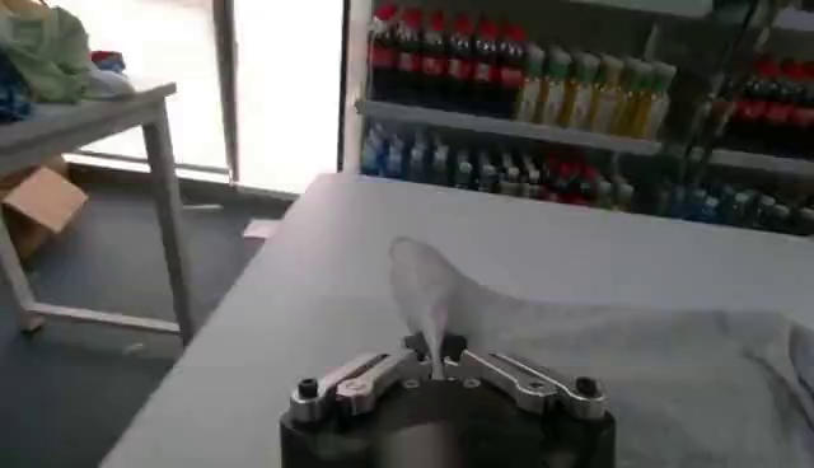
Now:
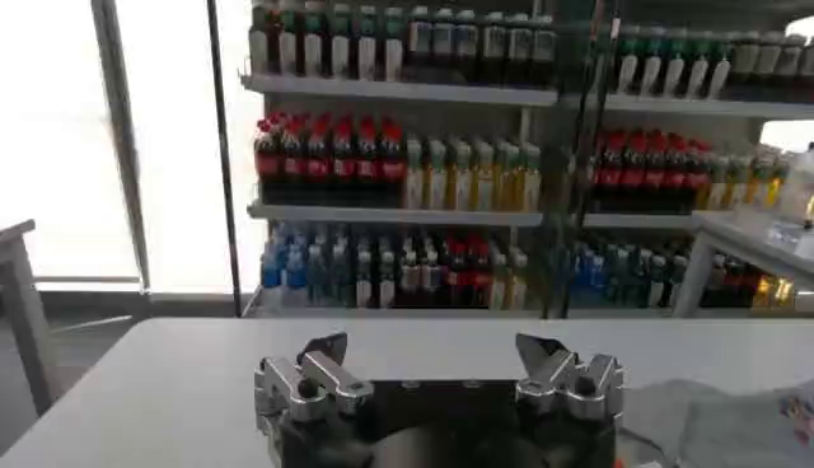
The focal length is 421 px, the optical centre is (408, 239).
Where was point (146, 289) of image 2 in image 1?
[235, 181]
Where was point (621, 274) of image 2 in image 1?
[733, 219]
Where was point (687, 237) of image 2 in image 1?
out of view
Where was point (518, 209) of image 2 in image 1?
[636, 135]
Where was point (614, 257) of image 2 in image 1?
[730, 200]
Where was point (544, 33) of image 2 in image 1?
out of view
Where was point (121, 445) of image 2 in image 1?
[350, 265]
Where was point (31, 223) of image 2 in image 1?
[173, 86]
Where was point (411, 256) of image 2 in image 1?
[513, 172]
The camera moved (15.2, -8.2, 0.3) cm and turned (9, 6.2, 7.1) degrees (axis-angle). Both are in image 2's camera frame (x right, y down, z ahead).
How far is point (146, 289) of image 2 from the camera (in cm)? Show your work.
In image 1: (235, 181)
Lens distortion: small
Without the rotation = (235, 181) rotated by (-9, -6.2, -7.1) degrees = (178, 272)
Parallax in x = 178 - 146 = 32 px
Pixels from centre = 178 - 408 = -230 px
Depth = (focal length * move right - pixels from centre * move ahead) / parallax = (421 * 15.2 - (-230) * 0.3) / 32 = (6399.2 - (-69)) / 32 = 6468.2 / 32 = 202.1 cm
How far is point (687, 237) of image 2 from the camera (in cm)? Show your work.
In image 1: out of view, so can't triangulate
Depth by eye: about 156.5 cm
